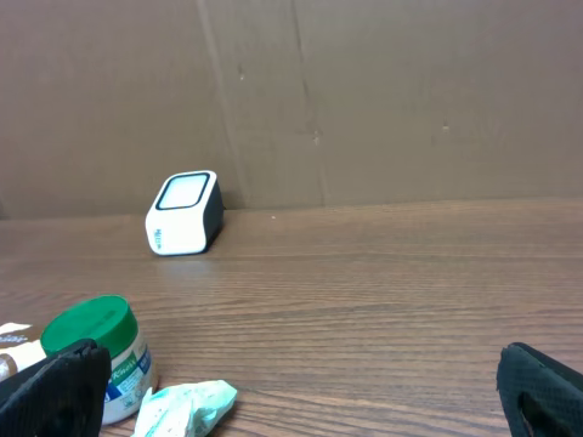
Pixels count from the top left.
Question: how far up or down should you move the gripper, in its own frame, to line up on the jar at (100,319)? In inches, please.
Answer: down: 5.2 inches

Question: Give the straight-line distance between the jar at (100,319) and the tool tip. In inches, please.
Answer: about 10.9 inches

